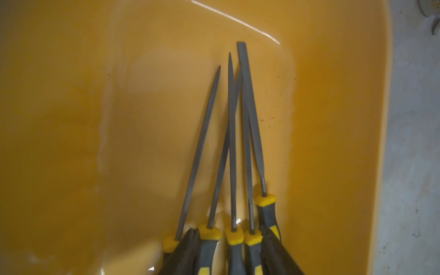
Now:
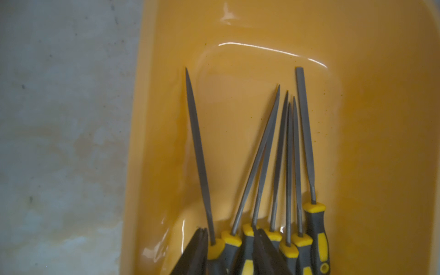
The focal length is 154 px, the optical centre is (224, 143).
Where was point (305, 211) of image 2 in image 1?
[256, 205]
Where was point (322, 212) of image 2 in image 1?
[273, 204]
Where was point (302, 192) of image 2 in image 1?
[253, 185]
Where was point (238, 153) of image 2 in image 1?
[177, 141]
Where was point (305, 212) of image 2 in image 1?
[256, 206]
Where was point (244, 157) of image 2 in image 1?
[185, 146]
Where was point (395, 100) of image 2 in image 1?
[343, 81]
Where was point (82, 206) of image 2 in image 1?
out of view
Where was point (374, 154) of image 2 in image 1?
[323, 140]
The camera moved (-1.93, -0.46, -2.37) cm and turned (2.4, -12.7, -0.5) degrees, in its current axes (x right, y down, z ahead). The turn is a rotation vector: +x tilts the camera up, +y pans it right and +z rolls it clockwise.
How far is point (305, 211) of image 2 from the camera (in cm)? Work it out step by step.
Same point in image 1: (256, 205)
Lens distortion: small, but non-square pixels can throw off triangulation
Depth: about 13.4 cm
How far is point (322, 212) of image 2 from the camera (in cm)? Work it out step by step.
Same point in image 1: (273, 204)
Lens distortion: small, but non-square pixels can throw off triangulation
Depth: about 13.1 cm
